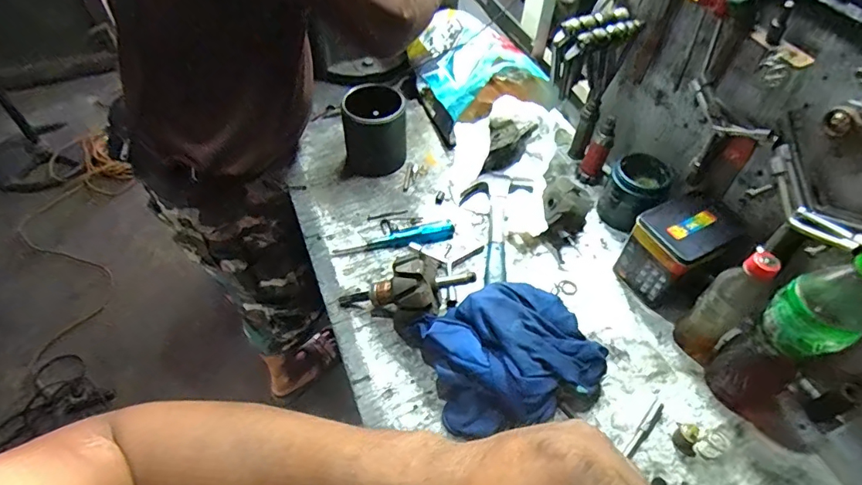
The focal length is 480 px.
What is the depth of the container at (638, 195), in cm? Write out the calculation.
Edges: (652, 155), (618, 230)
Physical size parallel to the image plane ≈ 13.9 cm
Apparent size = sqrt((652 - 618)^2 + (230 - 155)^2) = 82 px
Distance from the camera = focal length * physical size / apparent size = 480 * 13.9 / 82 = 81.4 cm
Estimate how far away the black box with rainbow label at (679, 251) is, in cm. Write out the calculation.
Edges: (632, 291), (723, 203)
Physical size parallel to the image plane ≈ 18.7 cm
Apparent size = sqrt((723 - 632)^2 + (291 - 203)^2) = 127 px
Distance from the camera = focal length * physical size / apparent size = 480 * 18.7 / 127 = 70.7 cm
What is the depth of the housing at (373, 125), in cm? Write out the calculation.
Edges: (373, 84), (373, 177)
Physical size parallel to the image plane ≈ 17.1 cm
Apparent size = 177 - 84 = 93 px
Distance from the camera = focal length * physical size / apparent size = 480 * 17.1 / 93 = 88.3 cm
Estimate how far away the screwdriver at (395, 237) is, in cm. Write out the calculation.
Edges: (333, 250), (453, 234)
Physical size parallel to the image plane ≈ 19.5 cm
Apparent size = sqrt((453 - 333)^2 + (250 - 234)^2) = 121 px
Distance from the camera = focal length * physical size / apparent size = 480 * 19.5 / 121 = 77.4 cm
